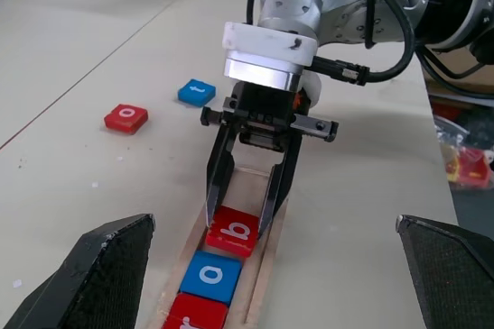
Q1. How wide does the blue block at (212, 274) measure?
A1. About 0.03m.

